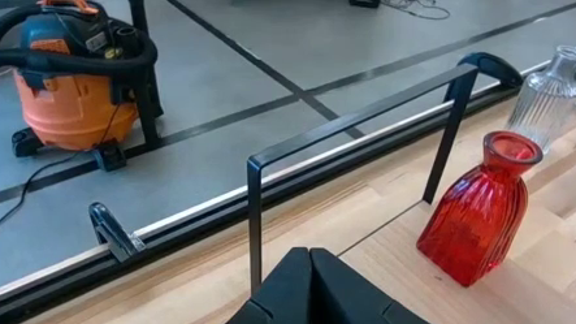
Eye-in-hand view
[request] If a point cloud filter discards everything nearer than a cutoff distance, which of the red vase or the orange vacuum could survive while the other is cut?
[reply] the orange vacuum
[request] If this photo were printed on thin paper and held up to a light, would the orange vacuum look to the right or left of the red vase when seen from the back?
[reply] right
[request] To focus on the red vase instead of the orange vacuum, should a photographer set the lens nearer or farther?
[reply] nearer
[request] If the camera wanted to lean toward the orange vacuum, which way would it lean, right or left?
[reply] left
